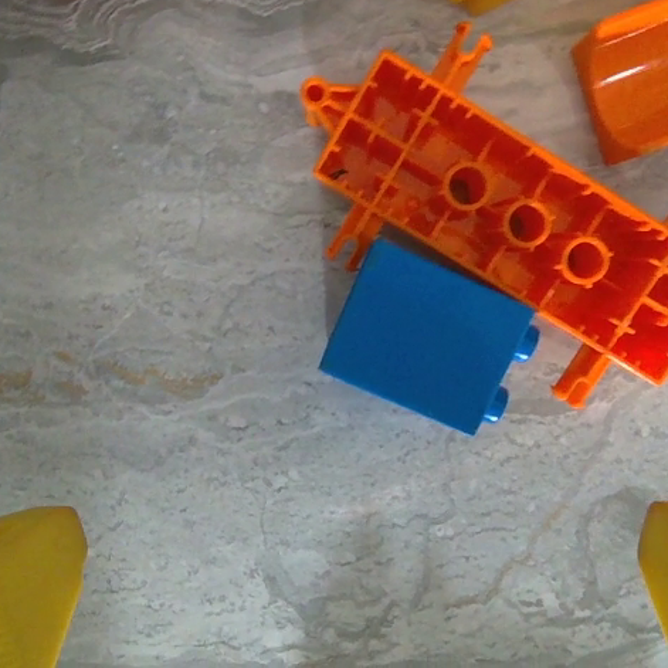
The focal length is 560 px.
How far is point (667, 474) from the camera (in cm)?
15.8
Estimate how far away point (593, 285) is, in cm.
13.4
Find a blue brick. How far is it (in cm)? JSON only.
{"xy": [424, 338], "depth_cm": 12.1}
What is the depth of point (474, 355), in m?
0.122
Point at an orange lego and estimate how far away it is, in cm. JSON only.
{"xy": [427, 165], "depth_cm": 12.9}
